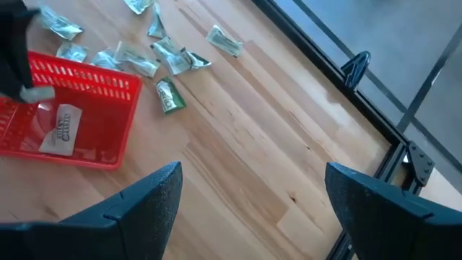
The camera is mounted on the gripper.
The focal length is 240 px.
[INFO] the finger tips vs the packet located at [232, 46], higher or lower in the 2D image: lower
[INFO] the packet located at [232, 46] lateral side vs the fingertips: left
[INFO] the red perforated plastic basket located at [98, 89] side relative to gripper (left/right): left
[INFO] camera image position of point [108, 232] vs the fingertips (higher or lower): lower
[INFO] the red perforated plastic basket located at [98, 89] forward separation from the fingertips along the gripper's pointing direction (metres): 0.199
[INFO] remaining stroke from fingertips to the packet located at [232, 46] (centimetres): 33.1
